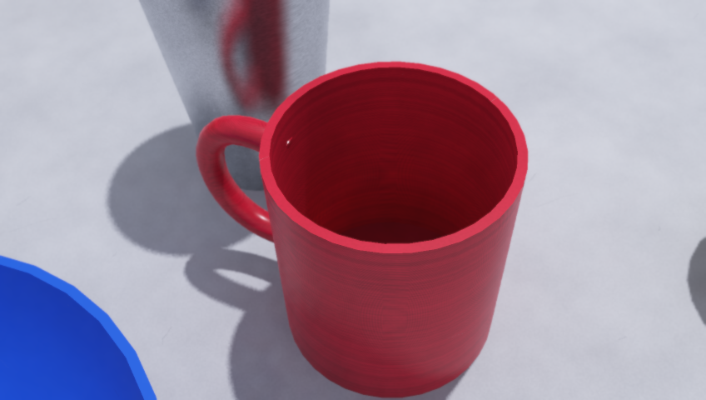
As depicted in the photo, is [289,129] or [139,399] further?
[289,129]

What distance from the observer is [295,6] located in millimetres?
237

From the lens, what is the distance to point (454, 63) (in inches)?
14.26

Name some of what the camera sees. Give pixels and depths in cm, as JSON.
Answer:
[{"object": "mug", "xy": [384, 188], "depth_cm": 27.4}]

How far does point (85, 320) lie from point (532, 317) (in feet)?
0.515

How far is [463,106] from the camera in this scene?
0.752 feet

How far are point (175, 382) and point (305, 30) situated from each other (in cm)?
13.3

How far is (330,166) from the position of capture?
0.255 metres

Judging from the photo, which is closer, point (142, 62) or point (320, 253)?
point (320, 253)

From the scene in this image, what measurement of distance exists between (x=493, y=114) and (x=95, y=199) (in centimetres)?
18.2

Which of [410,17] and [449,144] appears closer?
[449,144]

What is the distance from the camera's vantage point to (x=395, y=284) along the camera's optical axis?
0.627ft

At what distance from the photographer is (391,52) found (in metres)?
0.369

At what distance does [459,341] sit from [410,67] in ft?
0.294

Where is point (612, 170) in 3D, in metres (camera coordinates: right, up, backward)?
(0.115, 0.013, -0.311)

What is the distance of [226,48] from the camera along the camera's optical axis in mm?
240

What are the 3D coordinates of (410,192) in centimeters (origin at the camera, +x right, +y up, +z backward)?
(2.2, 0.3, -27.4)

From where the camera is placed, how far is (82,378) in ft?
0.708
